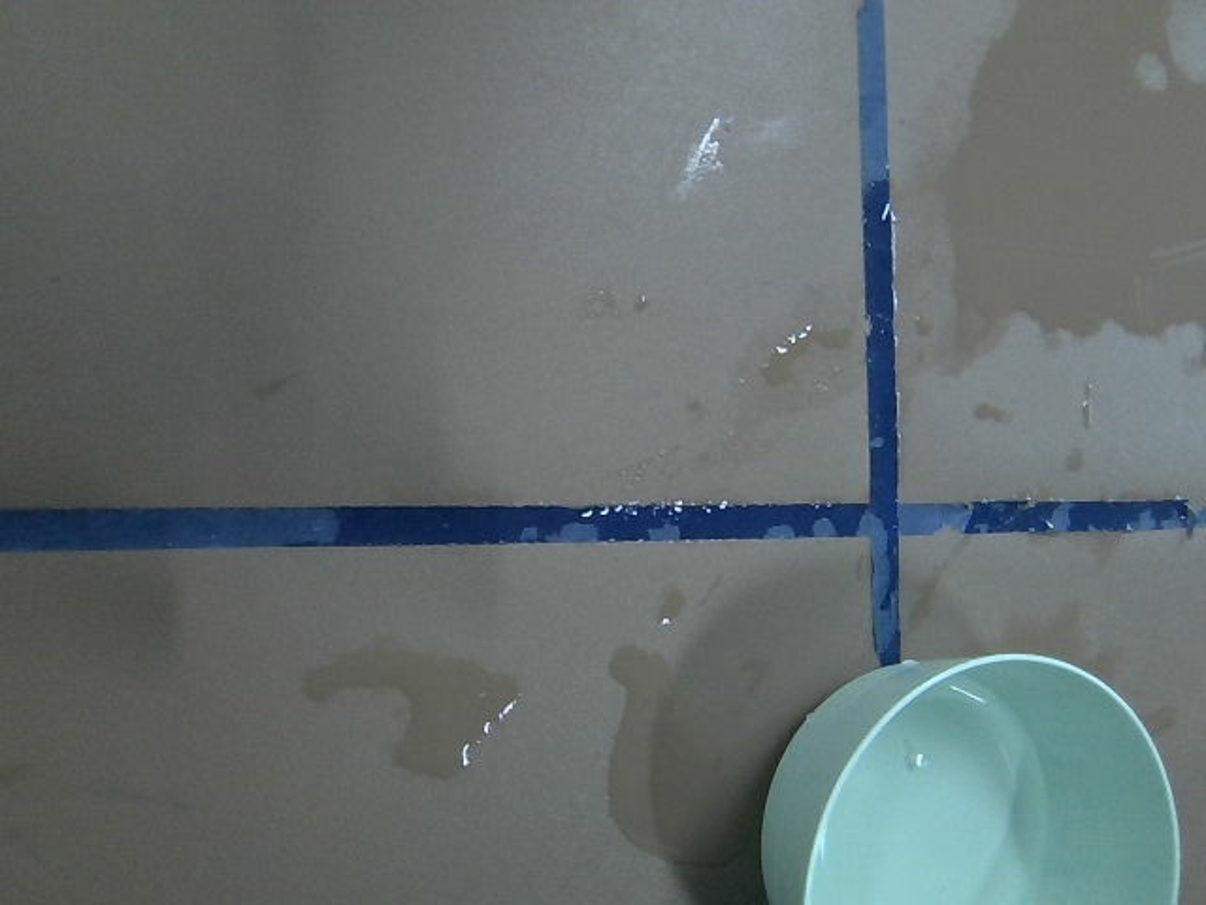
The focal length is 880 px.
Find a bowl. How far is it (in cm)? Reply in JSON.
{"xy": [986, 781], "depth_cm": 26.5}
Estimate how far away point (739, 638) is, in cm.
25.2
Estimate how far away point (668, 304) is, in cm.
24.8
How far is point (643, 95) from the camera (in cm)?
24.8
